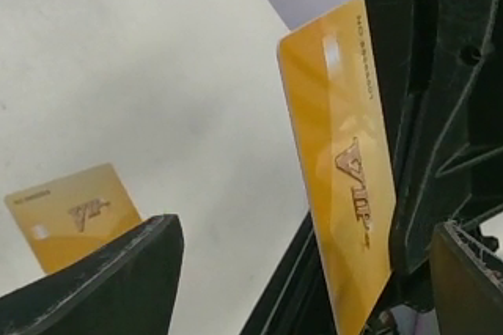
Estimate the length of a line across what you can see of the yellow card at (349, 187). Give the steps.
Actual span ≈ 8.3 cm
Opposite edges: (319, 18), (372, 311)
Apparent span = sqrt((372 - 319)^2 + (311 - 18)^2) = 298 px
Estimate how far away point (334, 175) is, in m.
0.156
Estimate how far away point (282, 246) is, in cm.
53.8
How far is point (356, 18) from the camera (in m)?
0.169
